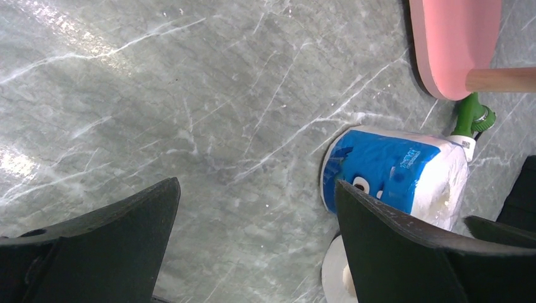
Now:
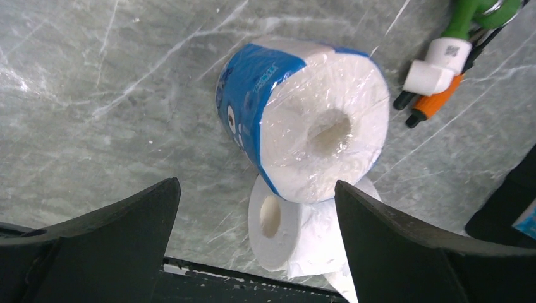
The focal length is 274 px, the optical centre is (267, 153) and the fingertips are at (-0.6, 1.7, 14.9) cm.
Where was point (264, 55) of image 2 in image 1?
[390, 141]
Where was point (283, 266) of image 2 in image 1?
out of view
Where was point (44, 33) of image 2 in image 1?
[224, 109]
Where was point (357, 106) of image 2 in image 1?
[454, 181]
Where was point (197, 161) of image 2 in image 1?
[294, 225]
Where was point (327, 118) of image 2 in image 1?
[442, 188]
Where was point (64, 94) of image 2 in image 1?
[220, 159]
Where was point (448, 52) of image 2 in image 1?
[463, 145]
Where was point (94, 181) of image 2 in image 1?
[215, 242]
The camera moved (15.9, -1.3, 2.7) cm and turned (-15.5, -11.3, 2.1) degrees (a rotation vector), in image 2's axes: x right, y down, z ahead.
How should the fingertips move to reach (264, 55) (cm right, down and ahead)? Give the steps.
Match in image 1: (390, 141)
Lens distortion: small
With the camera's turn undone = (390, 141) rotated by (15.5, 11.3, -2.1) degrees = (470, 51)
Disparity in x = 470 - 264 = 206 px
Pixels from centre = 470 - 267 = 203 px
Depth = (focal length * move right - pixels from centre * move ahead) / disparity = (274 * 15.9 - 203 * 2.7) / 206 = (4356.6 - 548.1) / 206 = 3808.5 / 206 = 18.5 cm
Right of the camera = (x - centre x) * depth / focal length = (264 - 267) * 18.5 / 274 = -0.2 cm
Down from the camera = (y - centre y) * depth / focal length = (55 - 153) * 18.5 / 274 = -6.6 cm
Offset = (right, down, depth) - fingertips = (-0.2, -6.6, 18.5) - (-0.6, 1.7, 14.9) = (0.4, -8.3, 3.6) cm
Would the fingertips close on that exact spot? no
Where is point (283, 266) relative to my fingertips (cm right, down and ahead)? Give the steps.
Match in image 1: out of view, so can't triangulate
Estimated depth: about 23.5 cm
Right of the camera = (x - centre x) * depth / focal length = (283 - 267) * 23.5 / 274 = 1.4 cm
Down from the camera = (y - centre y) * depth / focal length = (266 - 153) * 23.5 / 274 = 9.7 cm
Offset = (right, down, depth) - fingertips = (1.4, 9.7, 23.5) - (-0.6, 1.7, 14.9) = (2.0, 8.0, 8.6) cm
Would the fingertips close on that exact spot? no
